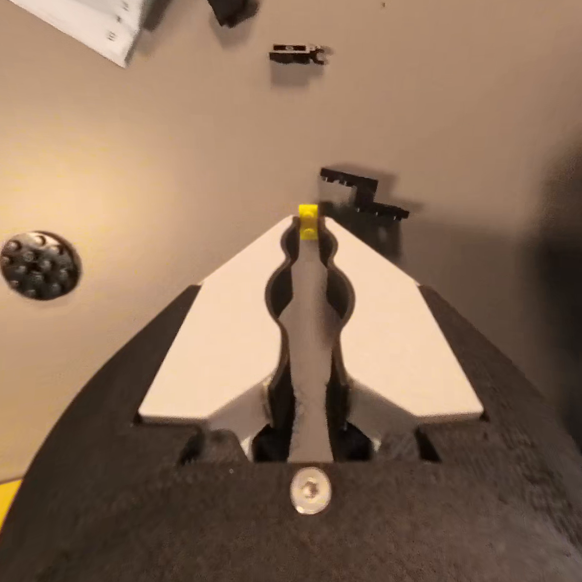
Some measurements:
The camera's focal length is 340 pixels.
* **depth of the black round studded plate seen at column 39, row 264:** 16.3 cm.
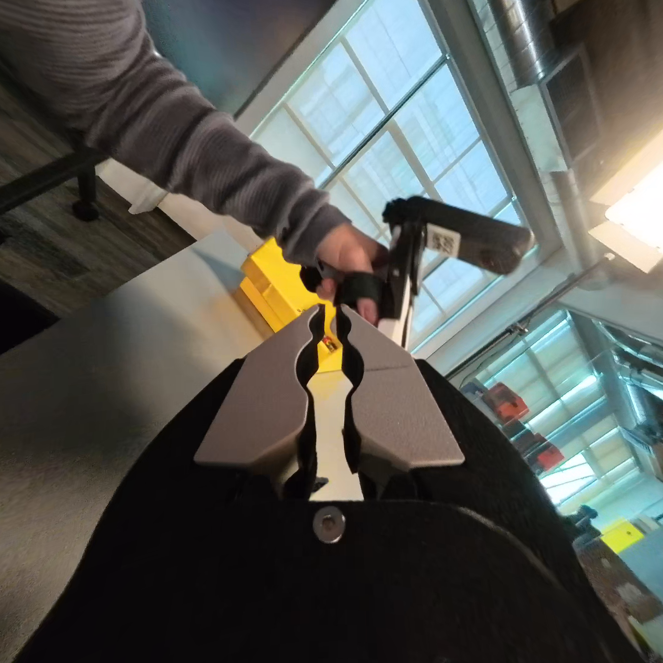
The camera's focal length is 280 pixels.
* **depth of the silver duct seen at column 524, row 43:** 182.5 cm.
